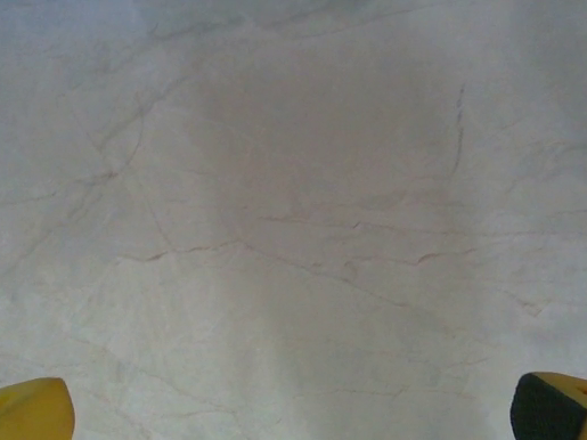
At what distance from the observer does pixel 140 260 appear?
0.239 m

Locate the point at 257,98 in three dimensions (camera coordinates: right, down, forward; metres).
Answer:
(-0.019, -0.065, 0.240)

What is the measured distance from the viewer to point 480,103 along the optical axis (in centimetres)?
22.2

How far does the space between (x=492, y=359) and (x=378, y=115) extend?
0.426ft

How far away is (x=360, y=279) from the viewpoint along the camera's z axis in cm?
22.1

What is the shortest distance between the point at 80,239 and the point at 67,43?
117mm

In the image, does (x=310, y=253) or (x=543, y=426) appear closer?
(x=543, y=426)

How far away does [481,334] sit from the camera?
210 mm

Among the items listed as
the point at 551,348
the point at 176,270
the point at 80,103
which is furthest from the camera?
the point at 80,103

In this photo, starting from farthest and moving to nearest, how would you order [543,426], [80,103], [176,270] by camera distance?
1. [80,103]
2. [176,270]
3. [543,426]

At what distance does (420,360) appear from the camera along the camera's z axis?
0.696 ft

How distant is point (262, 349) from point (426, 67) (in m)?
0.164

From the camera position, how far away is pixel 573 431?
75 millimetres

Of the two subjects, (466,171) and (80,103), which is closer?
(466,171)

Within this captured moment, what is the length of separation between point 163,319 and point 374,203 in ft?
0.409

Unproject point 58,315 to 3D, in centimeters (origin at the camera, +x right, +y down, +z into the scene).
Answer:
(-13.0, 5.3, 24.2)

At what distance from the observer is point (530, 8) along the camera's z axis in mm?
224

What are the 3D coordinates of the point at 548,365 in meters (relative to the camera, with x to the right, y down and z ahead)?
(0.117, 0.067, 0.204)

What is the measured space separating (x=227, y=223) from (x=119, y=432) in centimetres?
12.4

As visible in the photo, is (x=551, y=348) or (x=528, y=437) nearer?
(x=528, y=437)

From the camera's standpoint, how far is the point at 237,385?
0.732 feet

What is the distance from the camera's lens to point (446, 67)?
22.7 cm

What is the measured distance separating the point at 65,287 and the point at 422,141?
20.6cm
